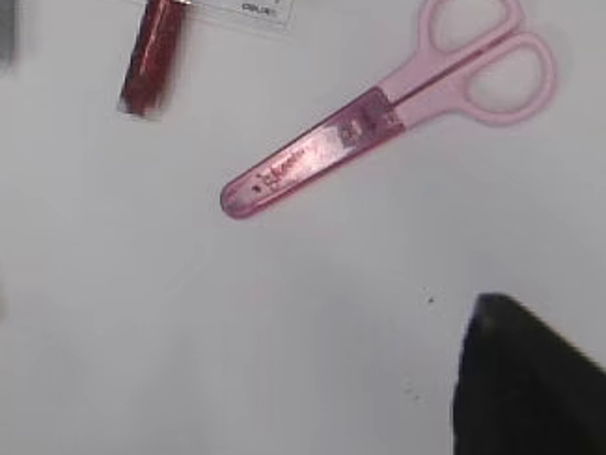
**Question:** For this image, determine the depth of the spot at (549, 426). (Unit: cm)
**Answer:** 9.5 cm

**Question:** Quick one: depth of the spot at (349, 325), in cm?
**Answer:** 32.3 cm

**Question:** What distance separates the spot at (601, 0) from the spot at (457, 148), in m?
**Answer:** 0.068 m

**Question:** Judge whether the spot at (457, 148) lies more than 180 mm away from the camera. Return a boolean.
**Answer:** True

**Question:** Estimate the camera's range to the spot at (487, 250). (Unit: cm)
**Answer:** 31.7 cm

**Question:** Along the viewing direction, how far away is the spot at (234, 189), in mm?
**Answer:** 325 mm

